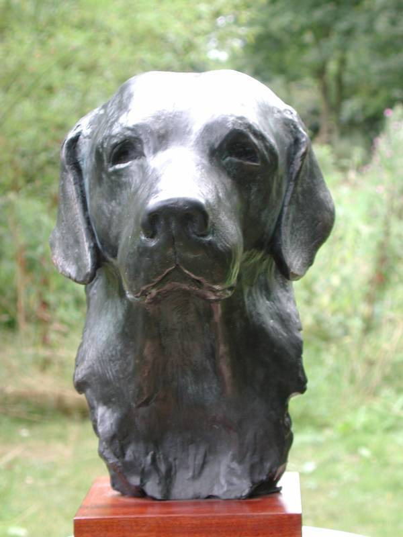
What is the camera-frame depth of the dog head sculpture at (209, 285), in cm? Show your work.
Opposite edges: (191, 72), (191, 500)
Real size parallel to the image plane ≈ 31.8 cm
Apparent size = 500 - 72 = 428 px
Focal length ≈ 1110 px
Distance from the camera = focal length · real size / apparent size = 1110 · 31.8 / 428 = 82.5 cm
